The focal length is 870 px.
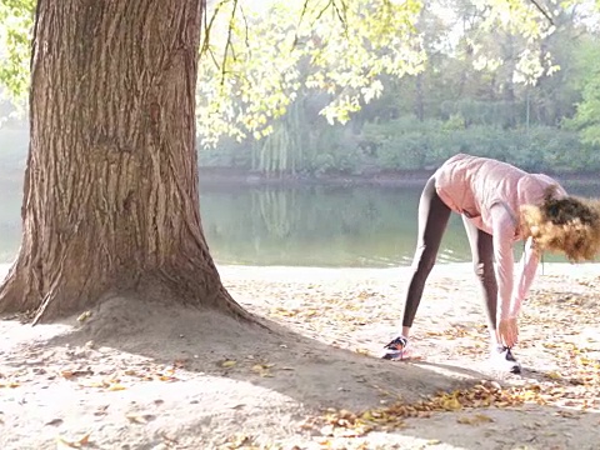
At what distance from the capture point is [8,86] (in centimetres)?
891

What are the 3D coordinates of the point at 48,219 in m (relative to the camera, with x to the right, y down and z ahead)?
(-1.51, -0.03, 5.22)

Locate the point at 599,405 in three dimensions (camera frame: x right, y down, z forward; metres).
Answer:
(1.51, 0.91, 4.45)

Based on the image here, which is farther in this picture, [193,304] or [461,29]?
[461,29]

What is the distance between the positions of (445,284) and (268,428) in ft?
19.4

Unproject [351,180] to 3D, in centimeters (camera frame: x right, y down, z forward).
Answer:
(268, -229, 4526)

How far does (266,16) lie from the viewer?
12.3m

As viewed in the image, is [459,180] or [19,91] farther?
[19,91]

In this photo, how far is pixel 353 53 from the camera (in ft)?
36.3

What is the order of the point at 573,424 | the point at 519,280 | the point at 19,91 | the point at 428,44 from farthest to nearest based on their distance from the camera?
the point at 428,44 → the point at 19,91 → the point at 519,280 → the point at 573,424

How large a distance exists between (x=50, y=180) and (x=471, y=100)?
42.2m

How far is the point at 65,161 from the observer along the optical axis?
16.9ft

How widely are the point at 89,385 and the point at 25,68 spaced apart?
556 centimetres

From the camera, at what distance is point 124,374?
443cm

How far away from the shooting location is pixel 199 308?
5.21m

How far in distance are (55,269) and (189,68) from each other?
1.46 meters

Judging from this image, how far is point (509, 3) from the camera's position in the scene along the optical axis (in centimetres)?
1071

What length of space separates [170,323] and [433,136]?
4002cm

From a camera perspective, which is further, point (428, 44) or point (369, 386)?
point (428, 44)

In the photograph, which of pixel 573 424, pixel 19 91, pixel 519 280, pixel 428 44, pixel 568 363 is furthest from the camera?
pixel 428 44

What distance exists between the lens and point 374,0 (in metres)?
12.6

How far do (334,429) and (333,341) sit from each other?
6.34 feet

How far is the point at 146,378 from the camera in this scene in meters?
4.37
